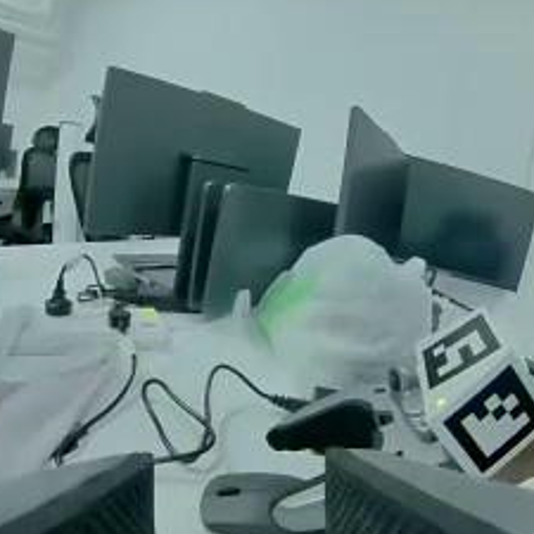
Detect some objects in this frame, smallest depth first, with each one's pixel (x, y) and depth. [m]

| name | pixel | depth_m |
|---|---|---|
| white plastic bag | [345, 312] | 0.473 |
| black computer monitor | [150, 131] | 0.669 |
| black computer monitor | [373, 186] | 0.756 |
| black office chair | [79, 164] | 1.059 |
| black office chair | [39, 167] | 2.068 |

